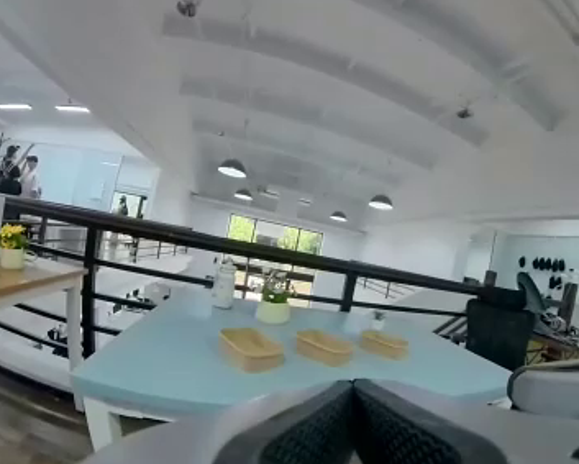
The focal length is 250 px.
What's the depth of the spot at pixel [489, 232] in this frame?

~4.40 m.

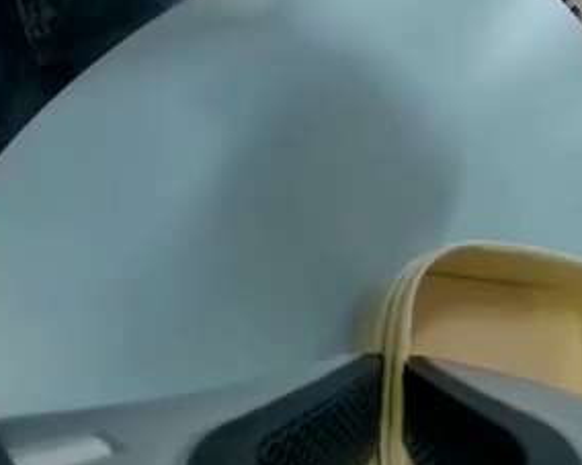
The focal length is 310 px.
What's the depth of the containers seen at [535, 330] in this frame?

~0.13 m.

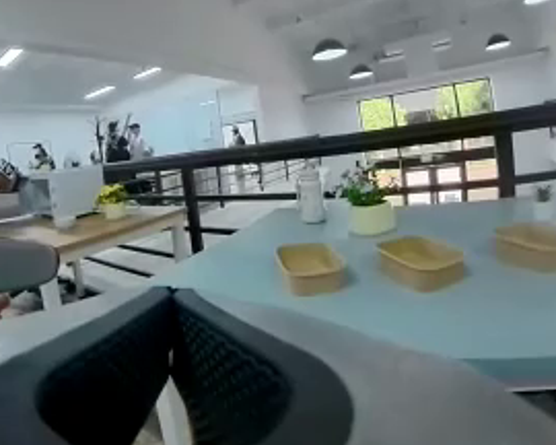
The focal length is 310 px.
What's the depth of the spot at pixel [174, 5] in this frame?

~3.29 m.

